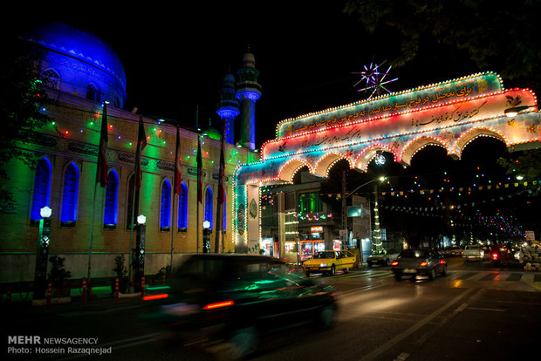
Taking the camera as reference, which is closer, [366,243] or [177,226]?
[177,226]

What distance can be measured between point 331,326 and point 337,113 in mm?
15996

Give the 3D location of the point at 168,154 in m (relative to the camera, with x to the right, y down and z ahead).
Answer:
(-6.90, -1.75, 24.66)

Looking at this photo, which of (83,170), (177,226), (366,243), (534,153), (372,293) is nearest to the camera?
(372,293)

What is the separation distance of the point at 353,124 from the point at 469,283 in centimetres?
1010

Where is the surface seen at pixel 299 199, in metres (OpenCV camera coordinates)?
(3.54, 2.27, 44.00)

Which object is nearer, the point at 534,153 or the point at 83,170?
the point at 534,153

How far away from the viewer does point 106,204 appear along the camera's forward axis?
71.5ft

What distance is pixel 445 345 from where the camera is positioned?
6.61 m

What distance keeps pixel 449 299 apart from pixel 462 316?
2.96 m

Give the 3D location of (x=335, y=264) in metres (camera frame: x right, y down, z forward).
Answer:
(4.43, 5.74, 24.77)

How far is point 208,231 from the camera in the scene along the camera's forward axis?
2388 cm

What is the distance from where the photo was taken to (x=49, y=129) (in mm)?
19359

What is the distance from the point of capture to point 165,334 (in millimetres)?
6602

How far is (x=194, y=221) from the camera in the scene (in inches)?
1011

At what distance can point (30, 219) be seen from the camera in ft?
60.8

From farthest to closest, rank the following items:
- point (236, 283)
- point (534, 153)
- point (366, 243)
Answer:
point (366, 243) → point (534, 153) → point (236, 283)

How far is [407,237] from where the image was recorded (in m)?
54.3

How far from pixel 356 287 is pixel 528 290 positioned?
6.50m

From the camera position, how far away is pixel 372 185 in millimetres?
46719

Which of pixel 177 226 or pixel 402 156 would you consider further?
pixel 177 226

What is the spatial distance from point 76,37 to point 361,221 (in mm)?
35632

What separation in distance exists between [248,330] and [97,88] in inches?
1023
